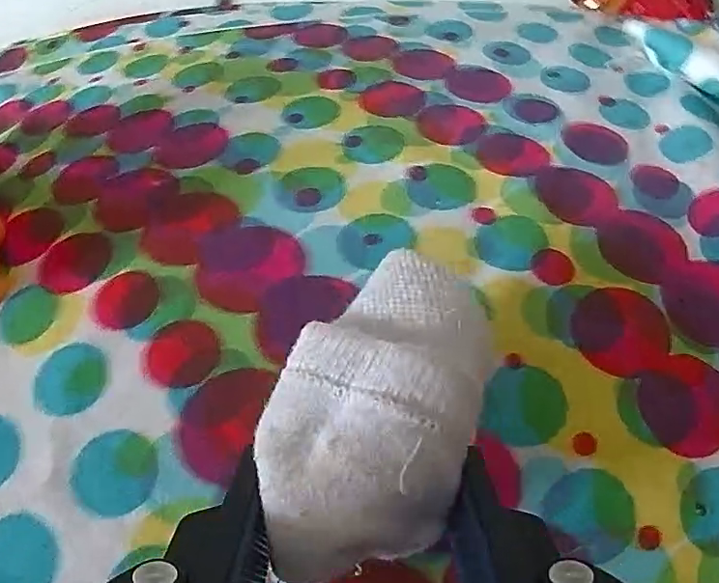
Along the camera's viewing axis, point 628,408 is fourteen centimetres out.
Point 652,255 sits eighteen centimetres from the camera.
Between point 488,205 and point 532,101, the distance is seven centimetres.
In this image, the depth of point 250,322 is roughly seventeen centimetres.
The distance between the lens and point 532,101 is twenty-four centimetres.
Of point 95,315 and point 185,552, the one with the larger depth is point 95,315.
